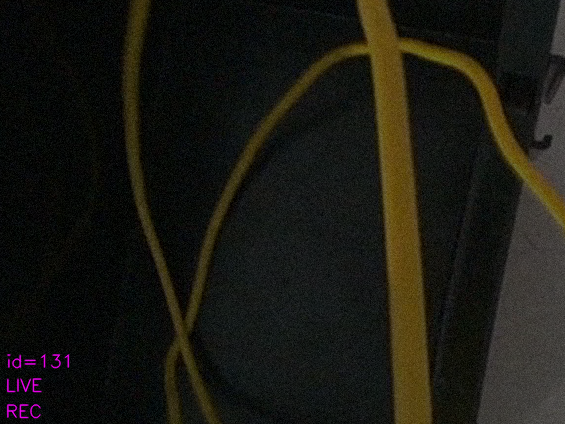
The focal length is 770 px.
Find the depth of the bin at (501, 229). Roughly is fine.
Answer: 14 centimeters
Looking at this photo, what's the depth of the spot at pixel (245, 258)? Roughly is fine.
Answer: 23 centimeters
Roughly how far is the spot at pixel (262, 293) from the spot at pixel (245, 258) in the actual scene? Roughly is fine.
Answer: 1 centimeter
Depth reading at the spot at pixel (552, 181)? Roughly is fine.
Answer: 21 centimeters
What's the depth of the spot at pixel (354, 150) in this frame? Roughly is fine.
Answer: 22 centimeters
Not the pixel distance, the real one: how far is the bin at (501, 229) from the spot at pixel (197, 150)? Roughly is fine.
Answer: 12 centimeters
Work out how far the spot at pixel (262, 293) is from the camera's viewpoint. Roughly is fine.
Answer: 23 centimeters
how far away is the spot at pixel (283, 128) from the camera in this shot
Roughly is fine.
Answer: 23 centimeters
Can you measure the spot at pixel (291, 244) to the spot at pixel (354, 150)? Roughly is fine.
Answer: 3 centimeters
